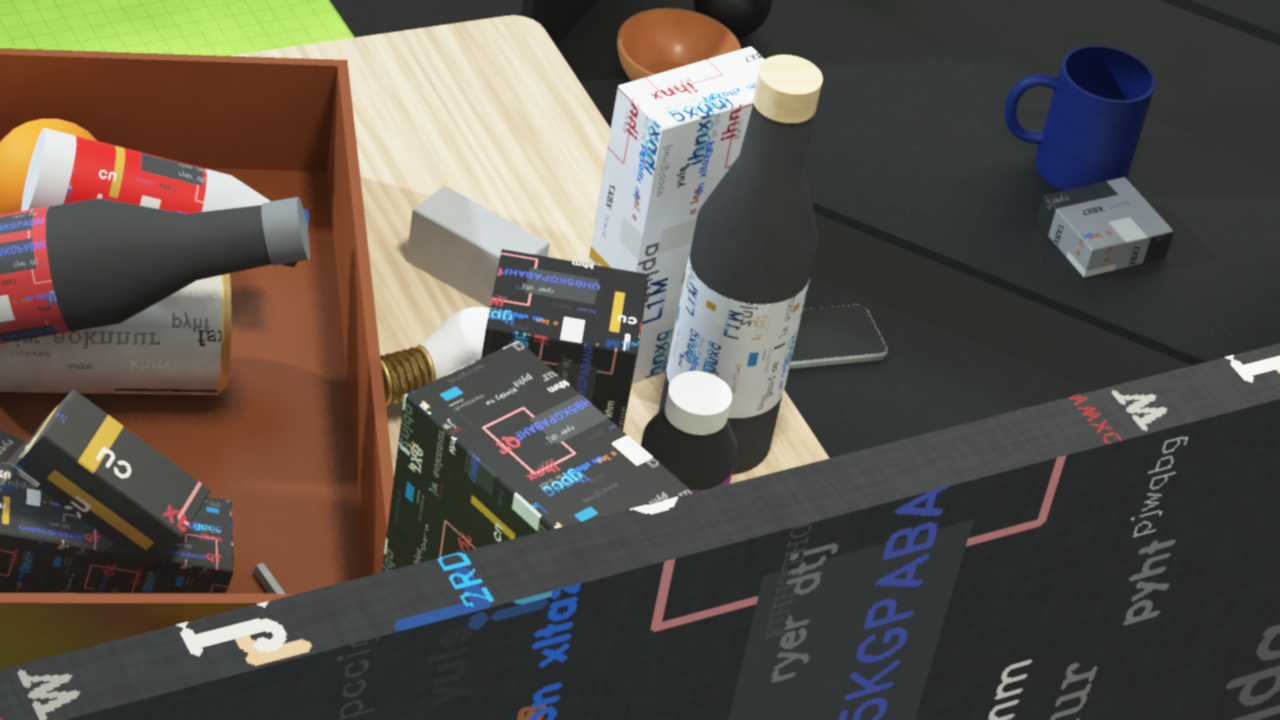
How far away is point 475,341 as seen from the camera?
1.618 metres

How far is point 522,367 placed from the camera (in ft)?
4.371

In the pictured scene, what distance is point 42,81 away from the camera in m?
1.704

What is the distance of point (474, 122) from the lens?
1.827 m

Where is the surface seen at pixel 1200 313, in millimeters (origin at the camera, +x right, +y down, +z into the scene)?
(446, -37, 2580)

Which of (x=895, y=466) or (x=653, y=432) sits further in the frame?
(x=653, y=432)

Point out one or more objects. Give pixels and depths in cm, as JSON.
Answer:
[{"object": "block", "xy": [465, 242], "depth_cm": 169.3}]

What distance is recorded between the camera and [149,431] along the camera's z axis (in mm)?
1598

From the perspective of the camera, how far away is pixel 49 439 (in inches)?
56.08

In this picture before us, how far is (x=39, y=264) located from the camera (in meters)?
1.500

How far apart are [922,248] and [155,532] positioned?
1.244m

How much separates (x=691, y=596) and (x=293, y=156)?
95.3 cm

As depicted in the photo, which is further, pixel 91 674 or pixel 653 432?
pixel 653 432

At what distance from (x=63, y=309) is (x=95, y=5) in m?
0.399

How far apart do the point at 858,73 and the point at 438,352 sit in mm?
1199

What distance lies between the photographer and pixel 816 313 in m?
2.978

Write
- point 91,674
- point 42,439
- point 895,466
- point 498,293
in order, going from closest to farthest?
point 91,674, point 895,466, point 42,439, point 498,293

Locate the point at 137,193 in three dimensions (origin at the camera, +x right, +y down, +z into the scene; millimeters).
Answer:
(-245, -81, 1578)
